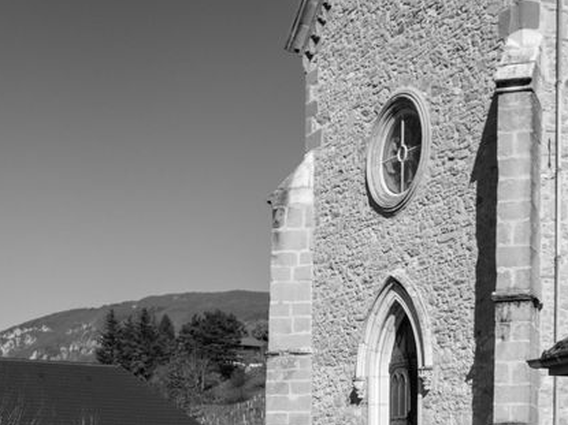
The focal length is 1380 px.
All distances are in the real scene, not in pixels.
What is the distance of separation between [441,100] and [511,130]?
2945 millimetres

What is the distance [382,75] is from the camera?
83.5 ft

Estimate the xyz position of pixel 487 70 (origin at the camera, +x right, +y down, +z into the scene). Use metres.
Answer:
(3.29, -2.30, 22.33)

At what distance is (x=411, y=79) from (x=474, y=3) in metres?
2.13

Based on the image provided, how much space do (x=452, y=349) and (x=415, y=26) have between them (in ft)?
19.2

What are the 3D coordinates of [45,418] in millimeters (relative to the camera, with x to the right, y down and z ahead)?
(-8016, 6956, 46498)

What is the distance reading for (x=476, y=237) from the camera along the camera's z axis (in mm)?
22217

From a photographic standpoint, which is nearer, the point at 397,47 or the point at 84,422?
the point at 397,47

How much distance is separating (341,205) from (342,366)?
10.0 feet

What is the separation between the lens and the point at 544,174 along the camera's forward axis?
21219 millimetres

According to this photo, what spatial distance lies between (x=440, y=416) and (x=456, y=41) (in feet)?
20.5

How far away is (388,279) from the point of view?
2450cm

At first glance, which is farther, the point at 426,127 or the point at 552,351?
the point at 426,127

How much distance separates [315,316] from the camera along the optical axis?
87.2 ft

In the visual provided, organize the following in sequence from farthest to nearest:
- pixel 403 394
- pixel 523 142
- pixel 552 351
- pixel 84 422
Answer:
1. pixel 84 422
2. pixel 403 394
3. pixel 523 142
4. pixel 552 351

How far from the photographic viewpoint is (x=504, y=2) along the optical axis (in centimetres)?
2206

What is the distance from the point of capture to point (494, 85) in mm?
21698

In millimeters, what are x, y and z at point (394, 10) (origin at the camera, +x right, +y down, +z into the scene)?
(2029, -3707, 25286)

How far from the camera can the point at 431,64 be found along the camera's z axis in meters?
23.9

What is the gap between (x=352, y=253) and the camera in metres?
25.7

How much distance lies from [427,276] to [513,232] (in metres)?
3.08

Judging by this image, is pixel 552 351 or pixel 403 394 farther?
pixel 403 394

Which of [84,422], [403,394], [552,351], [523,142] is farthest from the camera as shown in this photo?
[84,422]
